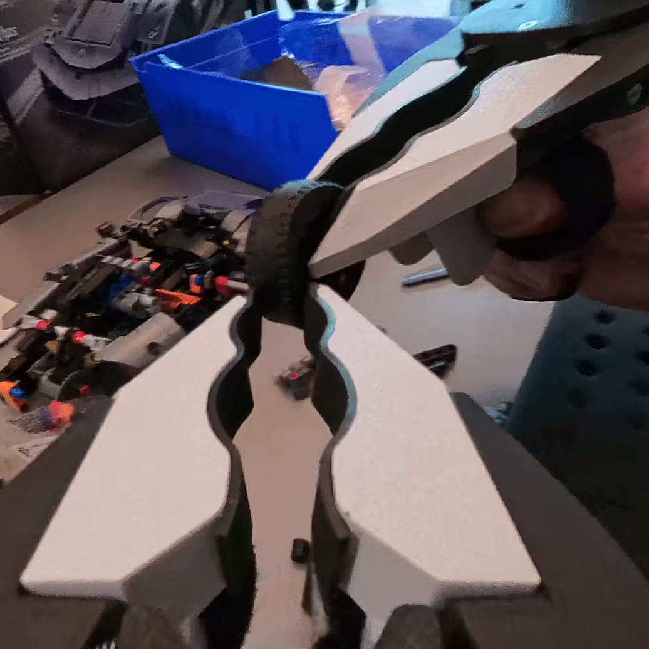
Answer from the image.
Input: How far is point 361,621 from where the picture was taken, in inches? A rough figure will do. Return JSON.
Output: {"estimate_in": 8}
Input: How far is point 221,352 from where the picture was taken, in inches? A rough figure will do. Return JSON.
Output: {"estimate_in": 4}
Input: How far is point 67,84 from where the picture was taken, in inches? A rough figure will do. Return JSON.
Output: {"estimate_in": 20}
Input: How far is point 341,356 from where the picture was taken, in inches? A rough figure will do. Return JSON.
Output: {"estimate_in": 4}
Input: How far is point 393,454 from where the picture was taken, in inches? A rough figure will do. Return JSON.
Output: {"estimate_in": 3}
